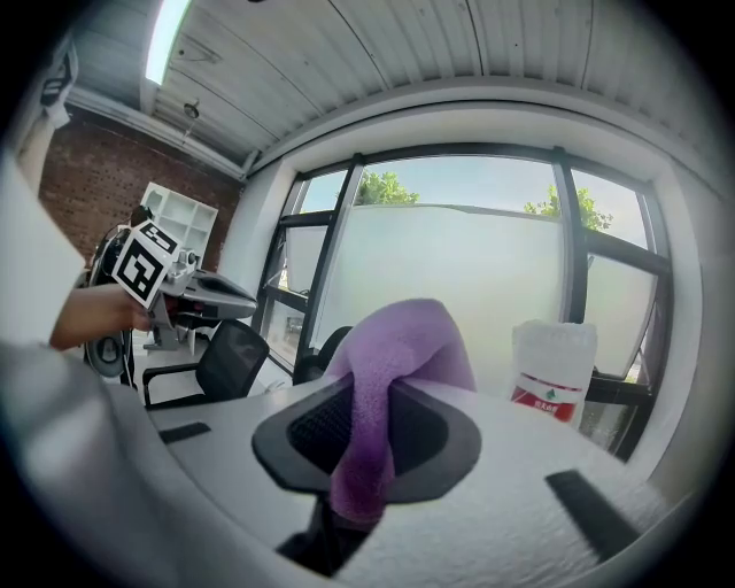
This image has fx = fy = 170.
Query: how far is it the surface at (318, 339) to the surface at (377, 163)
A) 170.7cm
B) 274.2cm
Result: A) 170.7cm
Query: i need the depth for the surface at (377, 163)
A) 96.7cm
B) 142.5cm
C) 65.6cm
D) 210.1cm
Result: B) 142.5cm
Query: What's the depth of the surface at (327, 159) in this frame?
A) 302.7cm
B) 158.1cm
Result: B) 158.1cm
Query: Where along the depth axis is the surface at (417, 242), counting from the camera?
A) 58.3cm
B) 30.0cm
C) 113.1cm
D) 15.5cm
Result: C) 113.1cm
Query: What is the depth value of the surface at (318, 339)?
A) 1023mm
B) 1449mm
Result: B) 1449mm
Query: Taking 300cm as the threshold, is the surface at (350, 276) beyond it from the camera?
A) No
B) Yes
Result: A) No
